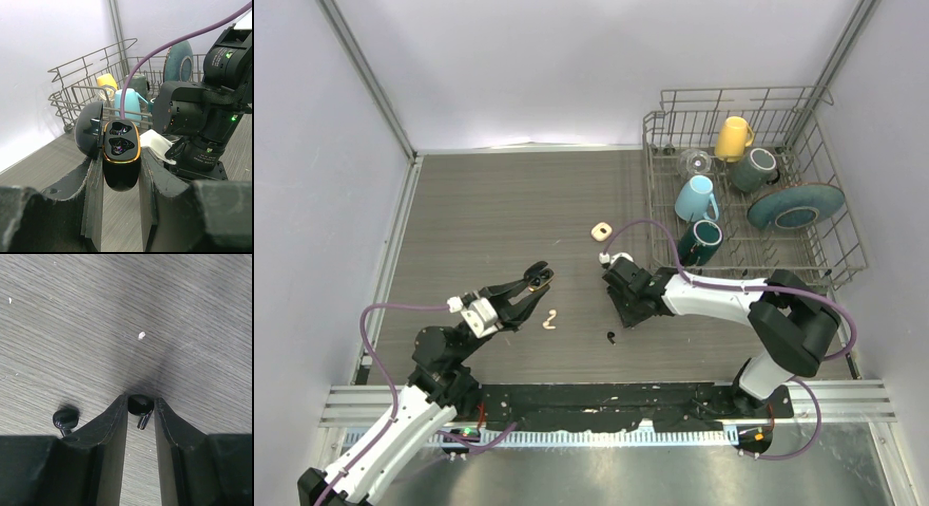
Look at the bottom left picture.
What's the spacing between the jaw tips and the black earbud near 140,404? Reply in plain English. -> Right now, the black earbud near 140,404 is 0.005 m from the gripper tips.
